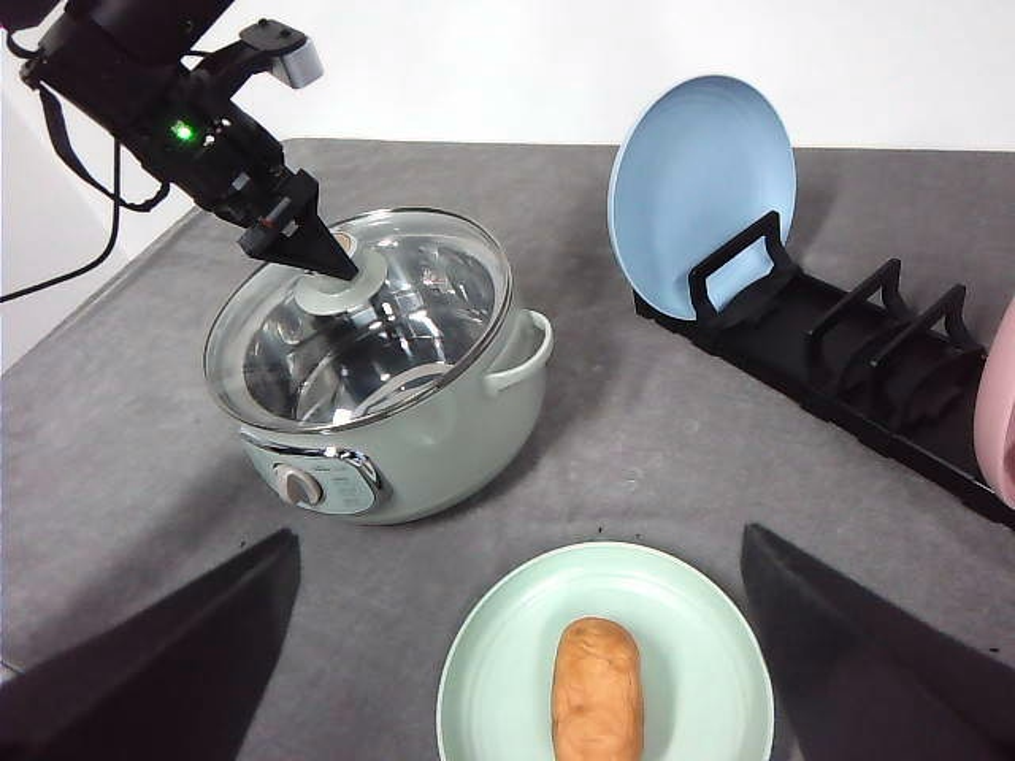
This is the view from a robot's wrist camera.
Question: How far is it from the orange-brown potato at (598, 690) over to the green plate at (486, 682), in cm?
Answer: roughly 9.3 centimeters

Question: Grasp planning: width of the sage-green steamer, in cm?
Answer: roughly 22.8 centimeters

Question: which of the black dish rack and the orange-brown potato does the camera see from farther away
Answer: the black dish rack

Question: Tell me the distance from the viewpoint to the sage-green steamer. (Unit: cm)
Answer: roughly 64.8 centimeters

